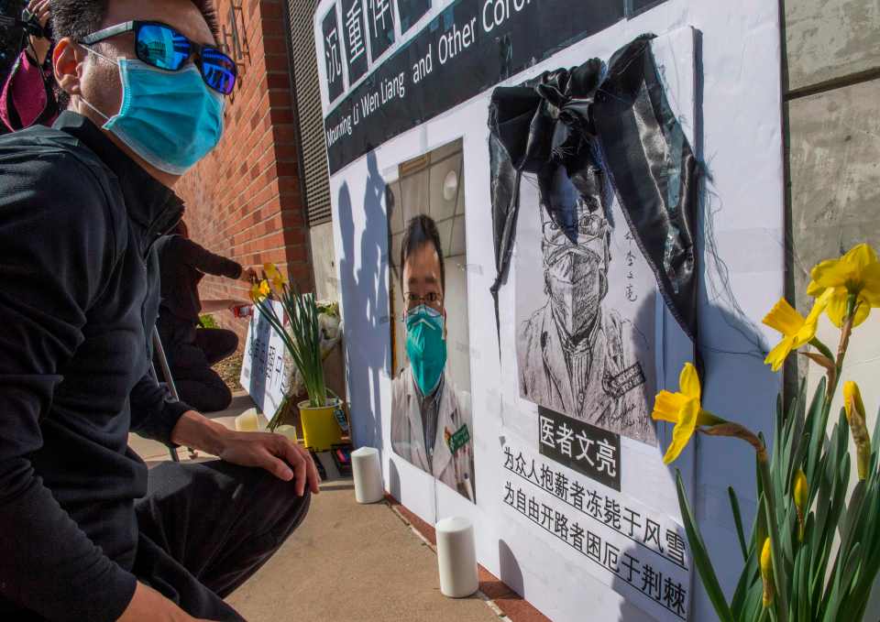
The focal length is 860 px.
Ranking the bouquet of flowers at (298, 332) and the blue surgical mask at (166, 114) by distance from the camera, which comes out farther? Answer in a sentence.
The bouquet of flowers is more distant.

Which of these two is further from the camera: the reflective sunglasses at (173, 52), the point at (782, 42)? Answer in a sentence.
The reflective sunglasses at (173, 52) are farther.

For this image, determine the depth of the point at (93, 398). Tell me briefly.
About 784 millimetres.

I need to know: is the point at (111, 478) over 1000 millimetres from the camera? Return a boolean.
false

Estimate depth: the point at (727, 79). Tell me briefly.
Roughly 790 millimetres from the viewpoint.

